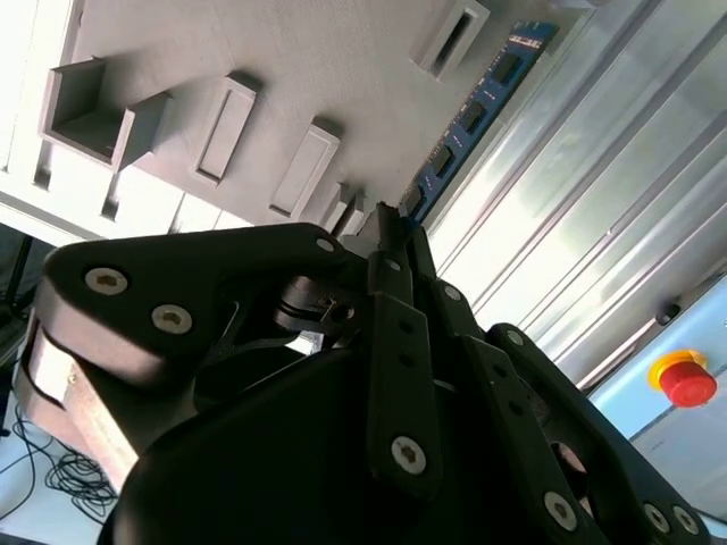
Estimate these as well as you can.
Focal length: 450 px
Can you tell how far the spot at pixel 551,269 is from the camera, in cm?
29.3 cm
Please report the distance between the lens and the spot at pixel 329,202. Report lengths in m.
0.261 m
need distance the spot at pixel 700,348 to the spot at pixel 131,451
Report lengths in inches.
13.2 in
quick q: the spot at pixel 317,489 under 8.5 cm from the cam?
yes
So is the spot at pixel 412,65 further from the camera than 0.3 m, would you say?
no
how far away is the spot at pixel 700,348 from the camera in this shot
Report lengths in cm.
28.6 cm
